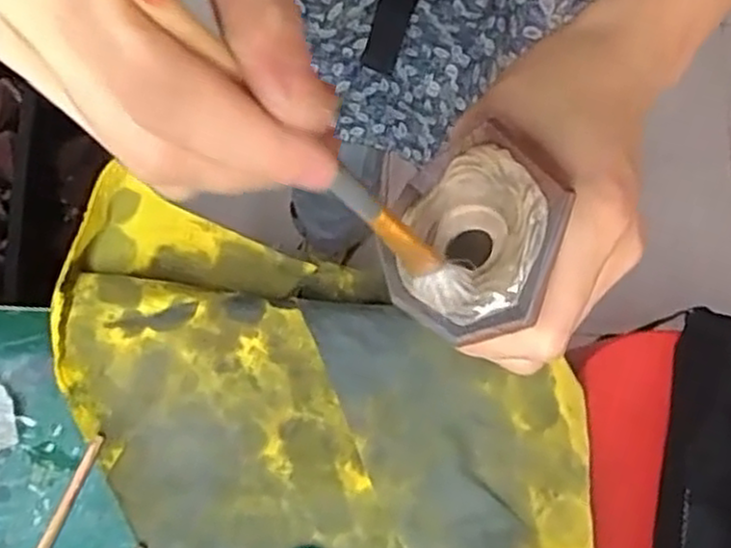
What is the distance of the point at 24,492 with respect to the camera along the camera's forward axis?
0.443 metres

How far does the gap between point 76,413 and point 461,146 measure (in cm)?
32.3

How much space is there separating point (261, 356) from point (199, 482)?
8.4 cm

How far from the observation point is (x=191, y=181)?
17.1 cm

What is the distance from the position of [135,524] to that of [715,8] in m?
0.390

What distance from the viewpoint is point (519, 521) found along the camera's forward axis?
16.46 inches

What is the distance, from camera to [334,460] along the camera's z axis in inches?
17.48

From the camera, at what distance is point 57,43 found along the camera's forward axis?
159mm

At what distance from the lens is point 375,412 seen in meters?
0.435

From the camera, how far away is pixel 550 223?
21.6 centimetres

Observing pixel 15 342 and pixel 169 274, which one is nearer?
pixel 15 342

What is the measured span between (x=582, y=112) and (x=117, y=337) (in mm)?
333

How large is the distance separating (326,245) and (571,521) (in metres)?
0.702

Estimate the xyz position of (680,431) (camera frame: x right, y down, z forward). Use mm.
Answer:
(285, 143, 661)

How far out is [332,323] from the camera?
469 millimetres

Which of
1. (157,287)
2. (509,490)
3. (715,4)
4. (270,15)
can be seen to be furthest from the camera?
(157,287)

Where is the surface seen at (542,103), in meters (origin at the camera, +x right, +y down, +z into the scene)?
(0.058, -0.056, 0.247)

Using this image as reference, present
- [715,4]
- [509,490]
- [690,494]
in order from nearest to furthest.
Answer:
[715,4]
[509,490]
[690,494]

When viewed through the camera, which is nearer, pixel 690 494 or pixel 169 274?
pixel 169 274

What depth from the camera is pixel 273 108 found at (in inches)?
6.20

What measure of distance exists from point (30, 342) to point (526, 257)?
1.185ft

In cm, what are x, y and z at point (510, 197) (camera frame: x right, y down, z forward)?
(4.5, -2.3, 23.1)

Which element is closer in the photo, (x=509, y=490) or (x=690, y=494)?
(x=509, y=490)
